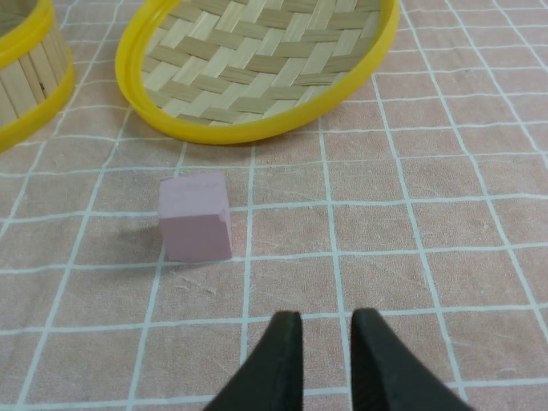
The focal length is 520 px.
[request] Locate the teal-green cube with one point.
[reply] Can't see any teal-green cube
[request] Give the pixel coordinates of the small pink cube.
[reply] column 194, row 217
